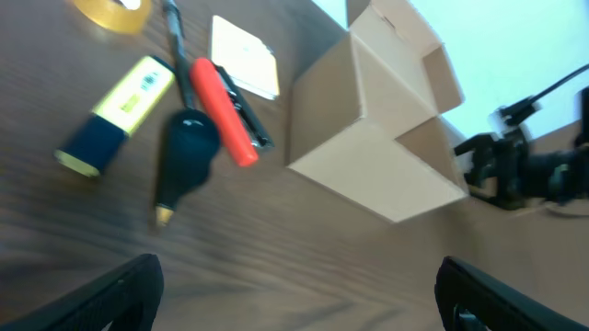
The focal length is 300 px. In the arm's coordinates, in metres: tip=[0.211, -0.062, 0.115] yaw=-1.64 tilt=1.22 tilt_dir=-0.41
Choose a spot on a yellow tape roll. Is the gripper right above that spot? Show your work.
Yellow tape roll: pixel (121, 18)
Spot straight below the gripper: (146, 319)
Offset right in the image ≈ -0.085 m
Offset up in the image ≈ 0.204 m
Image right, in the arm's axes = (cos(yaw), sin(yaw)) = (cos(-1.64), sin(-1.64)) = (-0.069, -0.998)
Image up, in the arm's axes = (-sin(yaw), cos(yaw)) = (0.998, -0.069)
Move = offset right × image right + offset up × image up = -0.085 × (-0.069, -0.998) + 0.204 × (0.998, -0.069) = (0.209, 0.071) m
Goal = tip + move = (0.211, -0.062) + (0.209, 0.071) = (0.420, 0.009) m
Distance to move = √(0.209² + 0.071²) = 0.221 m
Lined up (within 0.02 m)? 0.221 ≥ 0.02, so no
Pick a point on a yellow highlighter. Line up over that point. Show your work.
Yellow highlighter: pixel (121, 110)
Spot straight below the gripper: (146, 319)
Offset right in the image ≈ -0.057 m
Offset up in the image ≈ 0.117 m
Image right, in the arm's axes = (cos(yaw), sin(yaw)) = (cos(-1.64), sin(-1.64)) = (-0.069, -0.998)
Image up, in the arm's axes = (-sin(yaw), cos(yaw)) = (0.998, -0.069)
Move = offset right × image right + offset up × image up = -0.057 × (-0.069, -0.998) + 0.117 × (0.998, -0.069) = (0.121, 0.049) m
Goal = tip + move = (0.211, -0.062) + (0.121, 0.049) = (0.332, -0.013) m
Distance to move = √(0.121² + 0.049²) = 0.131 m
Lined up before the move (within 0.02 m)? 0.131 ≥ 0.02, so no
